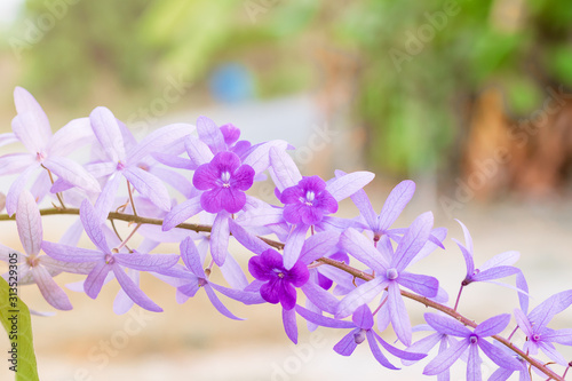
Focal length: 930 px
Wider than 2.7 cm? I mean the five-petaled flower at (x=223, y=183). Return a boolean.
False

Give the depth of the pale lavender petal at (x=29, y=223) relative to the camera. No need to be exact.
Somewhere near 25 cm.

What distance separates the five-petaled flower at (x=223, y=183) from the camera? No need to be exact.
The five-petaled flower at (x=223, y=183) sits about 25 cm away.

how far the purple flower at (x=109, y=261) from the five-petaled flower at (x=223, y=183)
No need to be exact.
They're about 4 cm apart.

